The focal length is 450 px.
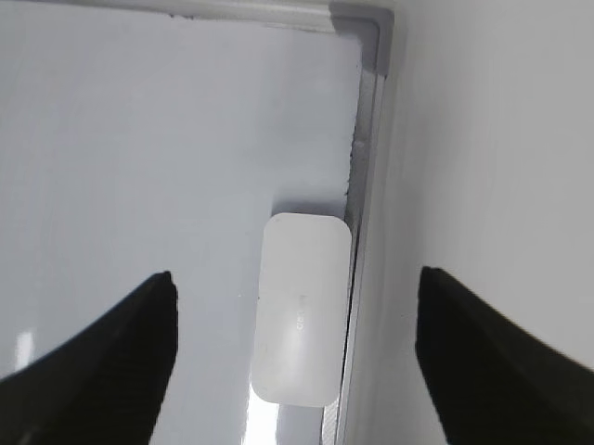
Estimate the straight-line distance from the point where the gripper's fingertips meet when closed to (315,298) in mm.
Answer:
211

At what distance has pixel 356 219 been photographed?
34.1 cm

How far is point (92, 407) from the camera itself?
74 mm

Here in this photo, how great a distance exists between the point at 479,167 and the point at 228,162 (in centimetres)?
18.8

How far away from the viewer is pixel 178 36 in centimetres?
34.5

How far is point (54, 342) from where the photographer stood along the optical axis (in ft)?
1.173

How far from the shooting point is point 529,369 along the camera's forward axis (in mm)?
74

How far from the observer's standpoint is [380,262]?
346mm

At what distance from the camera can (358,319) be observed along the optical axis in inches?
13.69

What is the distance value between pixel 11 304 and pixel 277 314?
0.690ft

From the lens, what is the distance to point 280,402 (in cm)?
33.2

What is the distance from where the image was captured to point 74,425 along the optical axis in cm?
6.8

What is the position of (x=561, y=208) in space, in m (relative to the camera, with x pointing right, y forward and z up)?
(0.194, 0.339, -0.002)

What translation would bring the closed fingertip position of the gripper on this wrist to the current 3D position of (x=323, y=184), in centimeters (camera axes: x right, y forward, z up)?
(2.0, 22.1, 4.2)

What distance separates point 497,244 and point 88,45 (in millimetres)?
343

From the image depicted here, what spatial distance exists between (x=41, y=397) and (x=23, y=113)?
13.74 inches

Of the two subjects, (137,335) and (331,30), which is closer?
(137,335)

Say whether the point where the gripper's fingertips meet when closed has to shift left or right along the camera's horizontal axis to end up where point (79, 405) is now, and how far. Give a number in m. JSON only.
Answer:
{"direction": "left", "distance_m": 0.032}

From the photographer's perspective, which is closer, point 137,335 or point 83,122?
point 137,335

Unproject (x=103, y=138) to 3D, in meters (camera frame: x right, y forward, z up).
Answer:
(-0.150, 0.351, 0.051)

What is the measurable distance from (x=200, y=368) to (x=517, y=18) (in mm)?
351

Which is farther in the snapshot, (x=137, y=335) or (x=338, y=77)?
(x=338, y=77)

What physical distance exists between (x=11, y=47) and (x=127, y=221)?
160 mm

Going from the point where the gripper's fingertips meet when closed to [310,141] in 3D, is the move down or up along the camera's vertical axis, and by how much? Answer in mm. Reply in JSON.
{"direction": "up", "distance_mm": 74}

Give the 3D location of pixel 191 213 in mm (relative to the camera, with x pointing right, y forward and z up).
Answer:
(-82, 349, -6)
